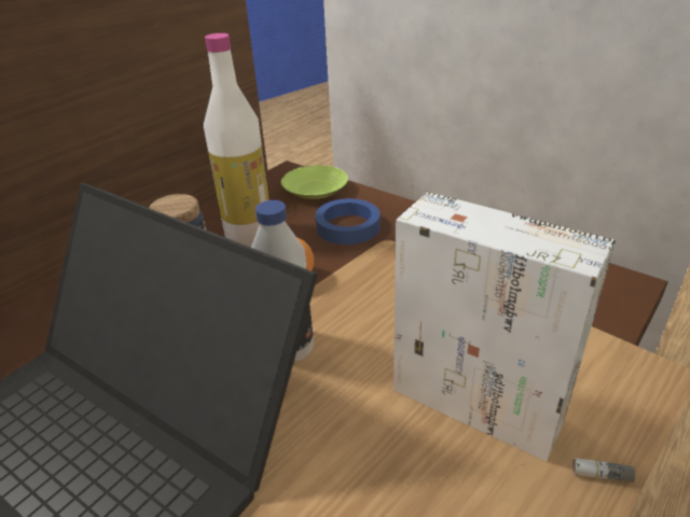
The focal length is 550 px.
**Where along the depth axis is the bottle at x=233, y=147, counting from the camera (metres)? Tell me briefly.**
Maybe 0.755 metres.

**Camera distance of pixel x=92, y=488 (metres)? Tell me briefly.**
0.500 metres.

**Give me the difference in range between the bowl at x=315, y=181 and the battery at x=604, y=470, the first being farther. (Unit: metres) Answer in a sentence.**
That's about 0.520 metres.

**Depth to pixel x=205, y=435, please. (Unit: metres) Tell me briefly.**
0.522 metres.

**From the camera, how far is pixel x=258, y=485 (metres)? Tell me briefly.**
Close to 0.496 metres.

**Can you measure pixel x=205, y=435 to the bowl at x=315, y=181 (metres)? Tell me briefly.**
0.587 metres or so.

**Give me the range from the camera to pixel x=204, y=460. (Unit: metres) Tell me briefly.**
0.521 metres.

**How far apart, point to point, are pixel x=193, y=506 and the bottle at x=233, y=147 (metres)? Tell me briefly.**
Straight line: 0.461 metres.

